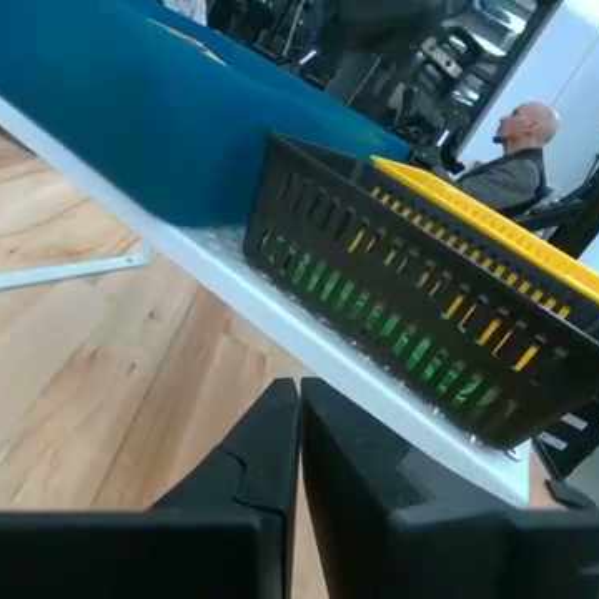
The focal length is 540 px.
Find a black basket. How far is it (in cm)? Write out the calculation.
Pixel: (503, 363)
Endpoints: (258, 196), (586, 400)
Apparent size = sqrt((586 - 258)**2 + (400 - 196)**2) = 386 px
Real size ~ 13.6 cm
Distance from the camera = focal length * real size / apparent size = 540 * 13.6 / 386 = 19.0 cm
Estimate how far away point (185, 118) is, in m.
0.206
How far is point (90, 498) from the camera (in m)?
0.266
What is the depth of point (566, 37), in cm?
419.7
